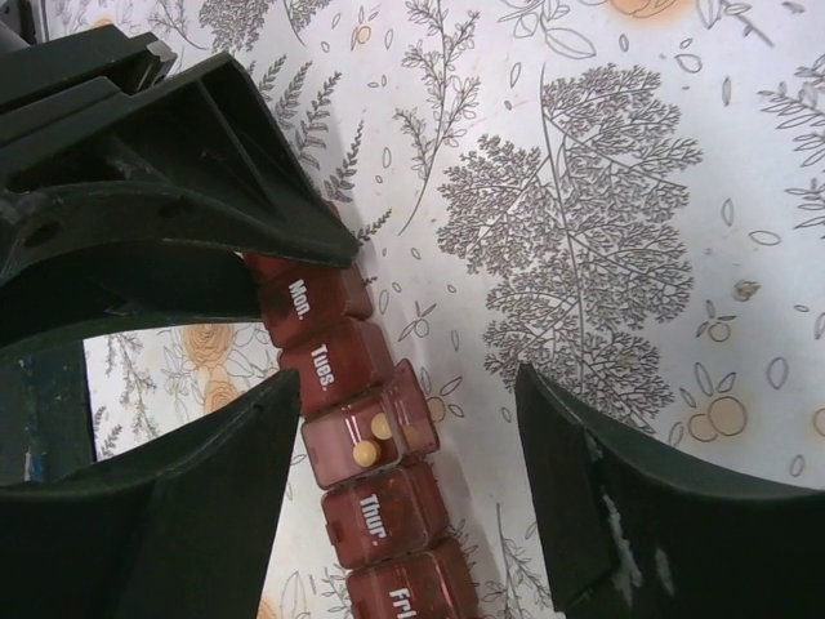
To be in line with the round pale pill at (365, 451), the fingertips should slide 1.5 centimeters left.
